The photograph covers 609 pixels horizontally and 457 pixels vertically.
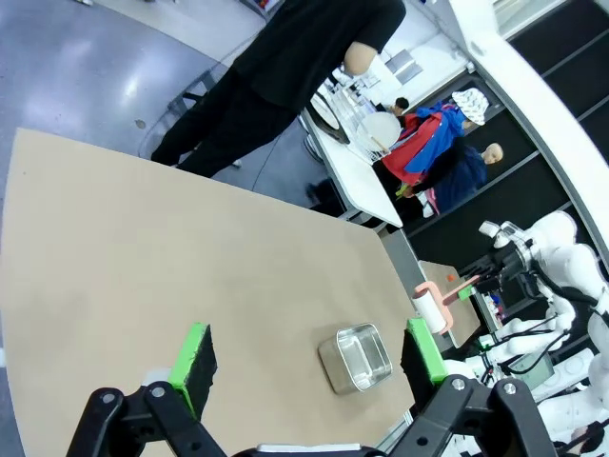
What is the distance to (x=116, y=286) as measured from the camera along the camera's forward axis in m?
0.389

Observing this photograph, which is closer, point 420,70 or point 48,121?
point 48,121

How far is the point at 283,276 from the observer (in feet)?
2.219

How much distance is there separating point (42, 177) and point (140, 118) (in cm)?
184.8

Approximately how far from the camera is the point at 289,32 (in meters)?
1.035

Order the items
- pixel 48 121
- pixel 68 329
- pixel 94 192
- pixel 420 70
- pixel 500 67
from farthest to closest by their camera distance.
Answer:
pixel 420 70 > pixel 500 67 > pixel 48 121 > pixel 94 192 > pixel 68 329

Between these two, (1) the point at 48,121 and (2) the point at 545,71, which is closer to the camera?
(1) the point at 48,121

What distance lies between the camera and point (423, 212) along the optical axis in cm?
298.6

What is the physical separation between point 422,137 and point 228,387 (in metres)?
2.037

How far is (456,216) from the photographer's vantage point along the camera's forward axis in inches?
174.62

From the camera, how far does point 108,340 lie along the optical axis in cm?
34.2

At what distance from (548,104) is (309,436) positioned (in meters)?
4.815

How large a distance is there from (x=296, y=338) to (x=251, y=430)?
0.691 ft

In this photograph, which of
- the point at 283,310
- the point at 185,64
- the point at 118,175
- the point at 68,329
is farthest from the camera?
the point at 185,64

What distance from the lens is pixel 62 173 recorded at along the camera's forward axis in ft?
1.292

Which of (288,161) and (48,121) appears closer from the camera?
(48,121)

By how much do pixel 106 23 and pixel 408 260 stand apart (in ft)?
10.071

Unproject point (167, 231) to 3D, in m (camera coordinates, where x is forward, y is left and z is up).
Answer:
(0.506, 0.209, 0.003)

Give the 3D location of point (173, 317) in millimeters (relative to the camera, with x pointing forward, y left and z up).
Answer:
(435, 175, -112)

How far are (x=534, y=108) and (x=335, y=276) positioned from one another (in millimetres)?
4400

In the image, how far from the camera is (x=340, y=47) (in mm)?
1055

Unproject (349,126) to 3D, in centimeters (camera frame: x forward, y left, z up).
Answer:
(195.4, -27.0, 63.3)

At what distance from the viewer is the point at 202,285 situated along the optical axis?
0.505m
